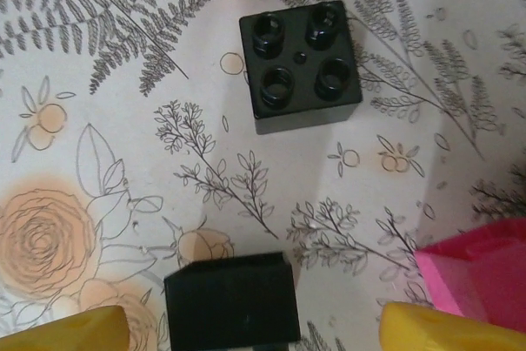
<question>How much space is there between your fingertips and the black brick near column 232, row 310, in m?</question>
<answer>0.016 metres.</answer>
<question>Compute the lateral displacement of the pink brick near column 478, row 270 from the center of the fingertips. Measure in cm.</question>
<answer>Right: 5.3 centimetres.</answer>
